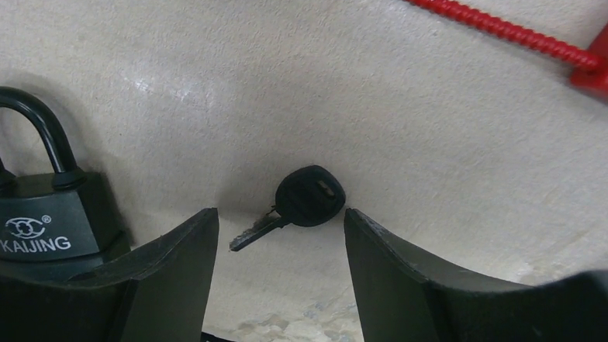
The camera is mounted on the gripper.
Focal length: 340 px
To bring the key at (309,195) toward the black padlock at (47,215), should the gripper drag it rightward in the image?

no

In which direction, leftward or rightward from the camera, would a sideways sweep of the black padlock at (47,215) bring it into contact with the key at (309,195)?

rightward

